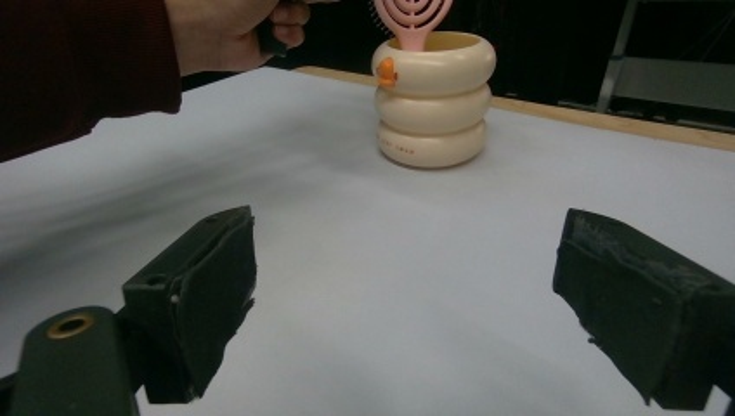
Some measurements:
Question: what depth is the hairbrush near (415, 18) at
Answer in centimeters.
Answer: about 29.5cm

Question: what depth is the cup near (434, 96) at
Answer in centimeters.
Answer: about 29.5cm

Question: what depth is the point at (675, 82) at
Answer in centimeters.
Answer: about 135.0cm

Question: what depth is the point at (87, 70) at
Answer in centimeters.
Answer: about 21.8cm

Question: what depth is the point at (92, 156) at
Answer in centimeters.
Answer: about 40.8cm

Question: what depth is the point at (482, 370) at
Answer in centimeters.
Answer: about 17.5cm

